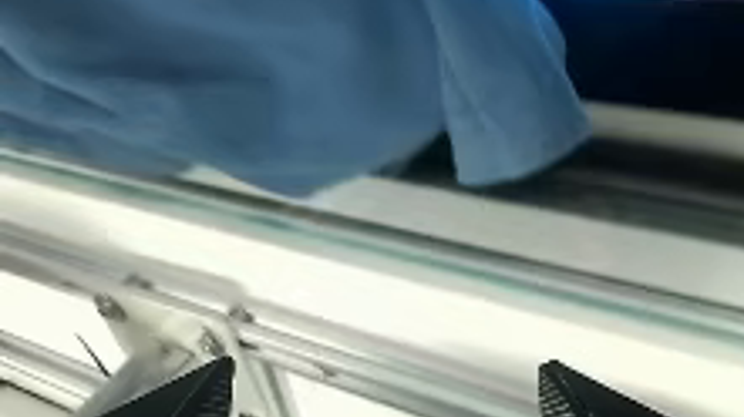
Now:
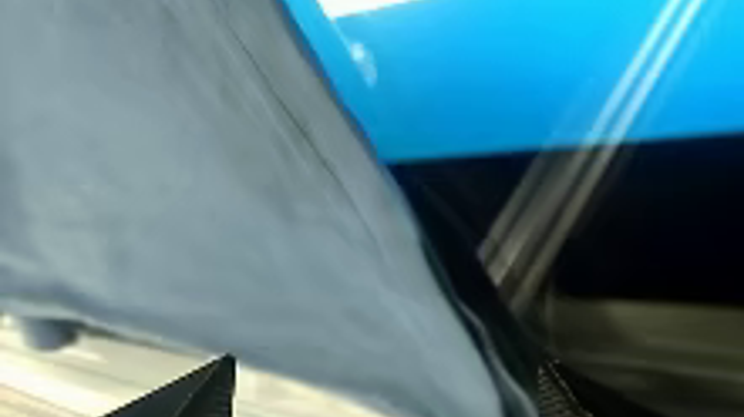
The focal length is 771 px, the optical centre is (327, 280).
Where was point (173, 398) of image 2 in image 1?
on the gripper
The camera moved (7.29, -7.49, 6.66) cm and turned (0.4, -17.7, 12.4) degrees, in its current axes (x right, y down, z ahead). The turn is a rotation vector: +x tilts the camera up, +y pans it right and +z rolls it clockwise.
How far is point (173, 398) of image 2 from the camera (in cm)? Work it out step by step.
In image 1: it moves with the camera, so can't triangulate
Depth ≈ 14.9 cm
